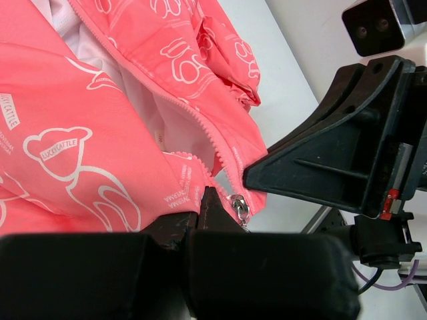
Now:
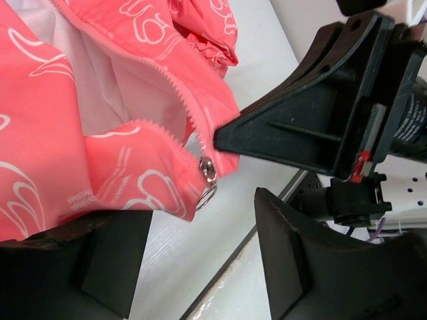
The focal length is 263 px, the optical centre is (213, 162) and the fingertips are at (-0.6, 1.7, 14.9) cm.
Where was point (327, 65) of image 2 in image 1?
[352, 105]
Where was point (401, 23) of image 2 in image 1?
[421, 66]
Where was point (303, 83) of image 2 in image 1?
[329, 123]
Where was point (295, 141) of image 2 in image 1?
[321, 178]
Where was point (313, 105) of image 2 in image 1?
[338, 143]
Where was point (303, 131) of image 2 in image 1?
[329, 169]
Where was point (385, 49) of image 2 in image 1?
[408, 91]
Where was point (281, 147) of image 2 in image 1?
[308, 185]
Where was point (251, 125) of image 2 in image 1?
[279, 164]
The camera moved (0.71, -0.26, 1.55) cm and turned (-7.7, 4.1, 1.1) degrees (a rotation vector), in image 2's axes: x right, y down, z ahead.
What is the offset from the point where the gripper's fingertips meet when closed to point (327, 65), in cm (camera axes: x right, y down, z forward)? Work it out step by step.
Match in image 1: (352, 105)
Lens distortion: small
With the camera's turn undone = (352, 105) rotated by (7.7, -4.1, -1.1) degrees = (332, 67)
Parallax in x = 332 - 327 = 5 px, too small to triangulate
Depth: about 15.5 cm
Right of the camera = (x - centre x) * depth / focal length = (327 - 213) * 15.5 / 263 = 6.7 cm
Down from the camera = (y - centre y) * depth / focal length = (65 - 162) * 15.5 / 263 = -5.7 cm
From the fingertips = (right, down, depth) - fingertips = (6.7, -5.7, 15.5) - (-0.6, 1.7, 14.9) = (7.3, -7.4, 0.6) cm
Would closing now pinch that exact spot? no
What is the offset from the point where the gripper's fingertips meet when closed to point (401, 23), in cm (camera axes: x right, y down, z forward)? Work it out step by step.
Match in image 1: (421, 66)
Lens distortion: small
With the camera's turn undone = (421, 66) rotated by (7.7, -4.1, -1.1) degrees = (401, 26)
Parallax in y = 26 - 23 = 3 px, too small to triangulate
Depth: about 15.8 cm
Right of the camera: about 11.5 cm
Down from the camera: about -8.5 cm
From the fingertips = (right, down, depth) - fingertips = (11.5, -8.5, 15.8) - (-0.6, 1.7, 14.9) = (12.1, -10.2, 0.9) cm
Would closing now pinch that exact spot? no
